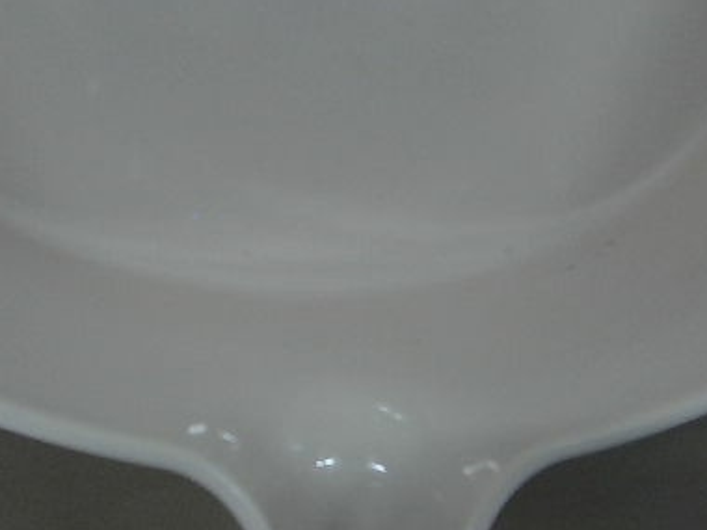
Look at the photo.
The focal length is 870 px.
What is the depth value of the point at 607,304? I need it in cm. 15.3
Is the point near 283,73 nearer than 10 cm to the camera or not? no
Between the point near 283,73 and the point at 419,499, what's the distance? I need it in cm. 7.5
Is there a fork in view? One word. No
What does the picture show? A close-up of a smooth, glossy, pale grey or white dish-like object with a raised rim that narrows into a neck at the bottom, over a dark surface.
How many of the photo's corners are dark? Two of the photo's corners are dark.
